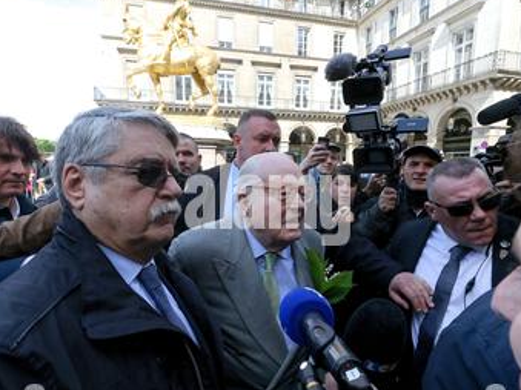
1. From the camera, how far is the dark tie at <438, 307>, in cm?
It's 135.4 centimetres away.
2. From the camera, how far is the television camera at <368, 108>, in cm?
It's 177.7 centimetres away.
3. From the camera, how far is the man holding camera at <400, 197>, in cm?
It's 210.1 centimetres away.
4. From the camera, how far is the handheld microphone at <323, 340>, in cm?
It's 74.2 centimetres away.
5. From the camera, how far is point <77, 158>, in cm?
It's 97.0 centimetres away.
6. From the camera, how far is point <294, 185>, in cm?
It's 131.4 centimetres away.
